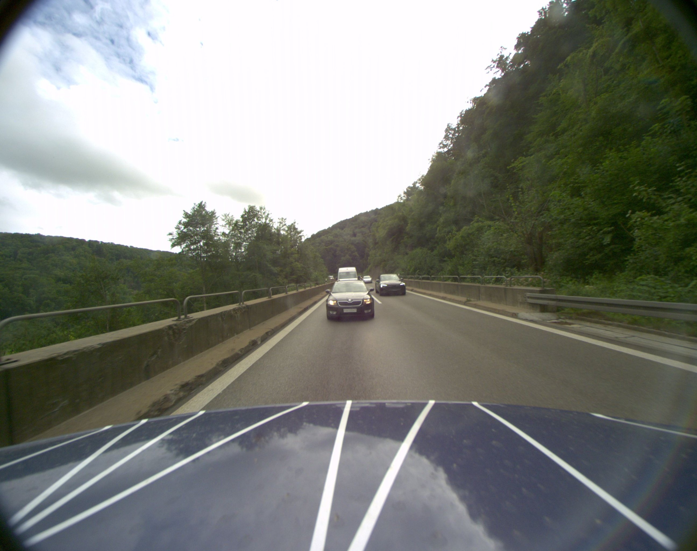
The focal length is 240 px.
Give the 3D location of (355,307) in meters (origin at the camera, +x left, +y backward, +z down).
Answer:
(-0.22, -9.79, 1.17)

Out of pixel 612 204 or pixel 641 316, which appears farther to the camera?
pixel 612 204

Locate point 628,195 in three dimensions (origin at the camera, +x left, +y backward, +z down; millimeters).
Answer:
(-10181, -8937, -3024)

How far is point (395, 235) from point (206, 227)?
3917 centimetres

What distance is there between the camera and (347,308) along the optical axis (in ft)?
27.3

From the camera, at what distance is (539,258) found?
1342 centimetres

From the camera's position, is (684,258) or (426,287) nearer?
(684,258)

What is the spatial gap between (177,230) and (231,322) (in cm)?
4897

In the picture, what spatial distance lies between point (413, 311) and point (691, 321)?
7.19 metres

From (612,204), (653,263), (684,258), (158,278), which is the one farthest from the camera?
(158,278)

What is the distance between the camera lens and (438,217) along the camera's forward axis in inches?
1771

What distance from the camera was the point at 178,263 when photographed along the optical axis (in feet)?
151

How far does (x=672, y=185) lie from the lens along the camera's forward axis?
8.12m

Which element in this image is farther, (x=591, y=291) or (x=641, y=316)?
(x=591, y=291)

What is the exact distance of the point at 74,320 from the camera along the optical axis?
41.7 metres

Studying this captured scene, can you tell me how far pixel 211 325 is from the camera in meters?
5.20

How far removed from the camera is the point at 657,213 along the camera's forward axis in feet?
27.7

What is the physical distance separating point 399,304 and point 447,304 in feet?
7.83

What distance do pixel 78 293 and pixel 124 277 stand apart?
788 centimetres

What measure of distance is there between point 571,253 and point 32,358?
246ft

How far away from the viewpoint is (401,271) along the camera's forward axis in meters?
41.2

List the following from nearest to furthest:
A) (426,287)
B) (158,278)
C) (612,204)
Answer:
(612,204), (426,287), (158,278)

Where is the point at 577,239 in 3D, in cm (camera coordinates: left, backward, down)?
(-953, -1026, -163)
